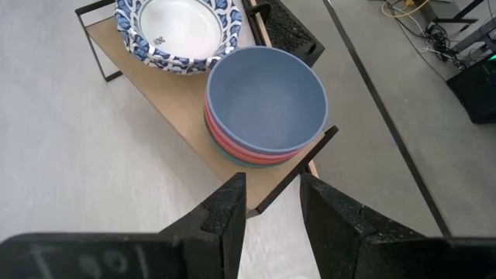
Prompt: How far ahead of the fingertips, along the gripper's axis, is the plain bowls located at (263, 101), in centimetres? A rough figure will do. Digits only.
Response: 25

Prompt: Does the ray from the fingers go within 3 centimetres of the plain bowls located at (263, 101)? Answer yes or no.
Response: Yes.

